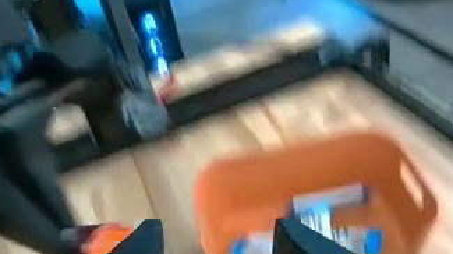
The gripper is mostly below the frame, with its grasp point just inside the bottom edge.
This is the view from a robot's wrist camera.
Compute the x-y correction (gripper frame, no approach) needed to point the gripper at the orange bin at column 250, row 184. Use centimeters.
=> right by 6 cm, then down by 13 cm
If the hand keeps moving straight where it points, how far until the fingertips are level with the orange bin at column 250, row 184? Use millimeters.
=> 357 mm
